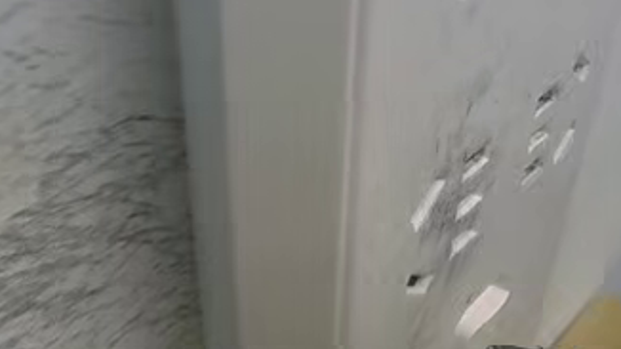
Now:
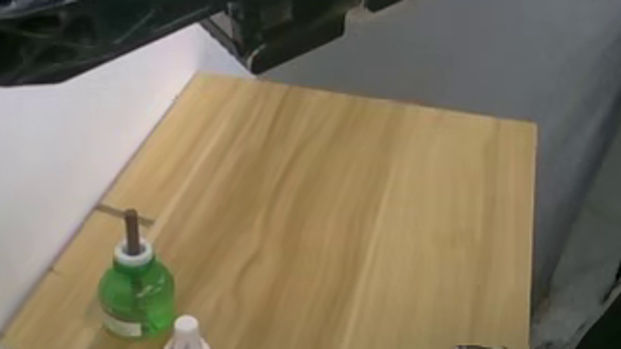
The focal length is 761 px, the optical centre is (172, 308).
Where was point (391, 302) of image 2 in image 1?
out of view
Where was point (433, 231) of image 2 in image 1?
out of view
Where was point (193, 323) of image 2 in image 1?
out of view
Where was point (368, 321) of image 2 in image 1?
out of view
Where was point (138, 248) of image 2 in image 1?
out of view
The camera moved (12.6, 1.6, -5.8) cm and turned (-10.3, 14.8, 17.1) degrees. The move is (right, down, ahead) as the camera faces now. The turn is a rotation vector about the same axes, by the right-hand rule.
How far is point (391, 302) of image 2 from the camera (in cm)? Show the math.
In image 1: out of view, so can't triangulate
Depth by eye ≈ 46.3 cm
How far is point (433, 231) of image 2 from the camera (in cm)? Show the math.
In image 1: out of view, so can't triangulate
Depth by eye ≈ 51.7 cm
